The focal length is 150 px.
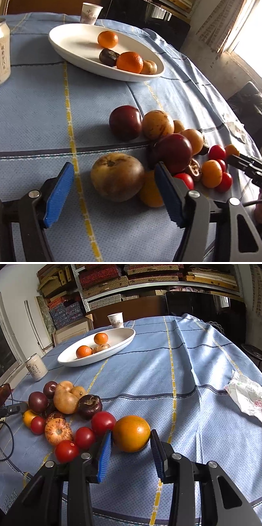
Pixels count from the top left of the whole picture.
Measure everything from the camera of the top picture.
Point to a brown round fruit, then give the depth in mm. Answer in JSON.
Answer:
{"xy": [118, 177], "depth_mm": 105}

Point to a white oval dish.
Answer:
(78, 52)

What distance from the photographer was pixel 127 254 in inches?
3.80

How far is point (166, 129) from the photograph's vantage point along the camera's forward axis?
7.20 inches

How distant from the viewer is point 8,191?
8.8 centimetres

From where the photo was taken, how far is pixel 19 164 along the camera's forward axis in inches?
4.21

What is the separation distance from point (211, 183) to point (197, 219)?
14.6 cm

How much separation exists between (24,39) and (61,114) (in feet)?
0.859

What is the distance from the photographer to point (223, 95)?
1.303m

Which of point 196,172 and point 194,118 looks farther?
point 194,118

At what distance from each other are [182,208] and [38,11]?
1410mm

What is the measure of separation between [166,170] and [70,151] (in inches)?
3.80

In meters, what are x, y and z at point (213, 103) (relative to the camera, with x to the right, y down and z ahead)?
(0.255, -0.080, 0.399)

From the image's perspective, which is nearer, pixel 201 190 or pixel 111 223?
pixel 111 223

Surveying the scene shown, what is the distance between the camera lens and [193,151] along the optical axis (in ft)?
0.608

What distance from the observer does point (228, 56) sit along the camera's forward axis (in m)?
1.176

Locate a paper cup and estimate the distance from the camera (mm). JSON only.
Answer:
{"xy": [91, 13], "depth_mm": 372}

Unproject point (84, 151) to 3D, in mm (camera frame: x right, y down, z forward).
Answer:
(-48, 21, 149)

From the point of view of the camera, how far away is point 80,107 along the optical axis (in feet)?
0.593

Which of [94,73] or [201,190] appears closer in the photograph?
[201,190]
